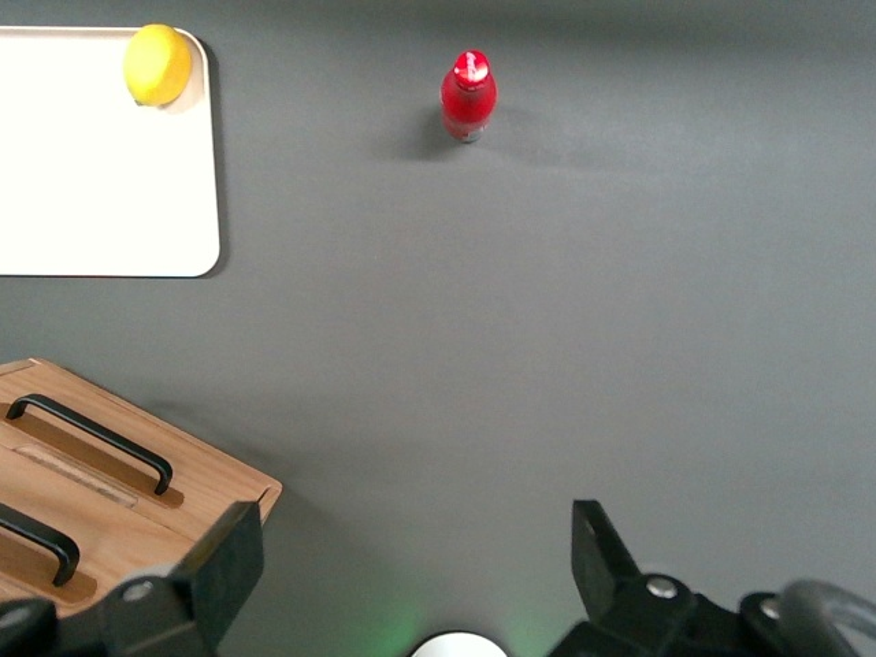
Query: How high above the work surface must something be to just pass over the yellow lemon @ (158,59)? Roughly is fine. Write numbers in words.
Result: Forty-seven millimetres.
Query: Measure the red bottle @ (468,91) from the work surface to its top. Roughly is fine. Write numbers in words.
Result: One hundred fifty-seven millimetres.
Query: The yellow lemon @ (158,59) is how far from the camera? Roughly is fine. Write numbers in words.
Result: Five hundred thirty millimetres.
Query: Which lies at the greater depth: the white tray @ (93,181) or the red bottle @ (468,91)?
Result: The white tray.
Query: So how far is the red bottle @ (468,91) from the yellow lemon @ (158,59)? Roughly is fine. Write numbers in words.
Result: Three hundred thirty-one millimetres.
